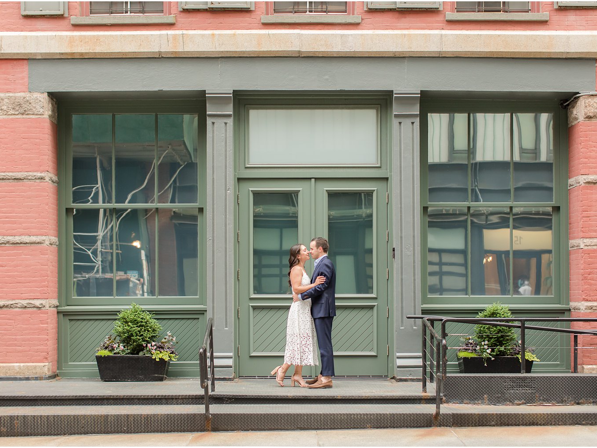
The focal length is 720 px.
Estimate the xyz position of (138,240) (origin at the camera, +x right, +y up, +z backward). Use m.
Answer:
(-2.33, -0.24, -10.53)

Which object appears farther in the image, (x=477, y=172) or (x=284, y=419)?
(x=477, y=172)

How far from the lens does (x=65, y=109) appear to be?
10.5 metres

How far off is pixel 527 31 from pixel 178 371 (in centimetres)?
686

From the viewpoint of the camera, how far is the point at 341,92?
10.2 meters

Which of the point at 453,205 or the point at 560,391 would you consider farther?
the point at 453,205

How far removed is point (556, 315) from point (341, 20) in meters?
5.20

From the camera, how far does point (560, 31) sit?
33.3 feet

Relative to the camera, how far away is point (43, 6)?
33.0ft

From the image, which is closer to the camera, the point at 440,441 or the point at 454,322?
the point at 440,441

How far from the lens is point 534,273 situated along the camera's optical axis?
10.6m

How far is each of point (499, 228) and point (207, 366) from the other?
15.7 ft

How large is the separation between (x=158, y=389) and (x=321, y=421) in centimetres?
219

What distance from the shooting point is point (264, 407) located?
8427 millimetres

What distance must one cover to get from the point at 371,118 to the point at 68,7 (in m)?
4.54

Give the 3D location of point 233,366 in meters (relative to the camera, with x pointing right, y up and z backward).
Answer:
(-0.89, -1.94, -9.91)

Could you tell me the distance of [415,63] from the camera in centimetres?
1012

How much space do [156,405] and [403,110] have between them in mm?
5133

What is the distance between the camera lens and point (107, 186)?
10538mm

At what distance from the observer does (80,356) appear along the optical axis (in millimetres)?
10348

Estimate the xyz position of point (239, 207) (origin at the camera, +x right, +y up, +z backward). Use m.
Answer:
(-0.84, 0.23, -10.29)
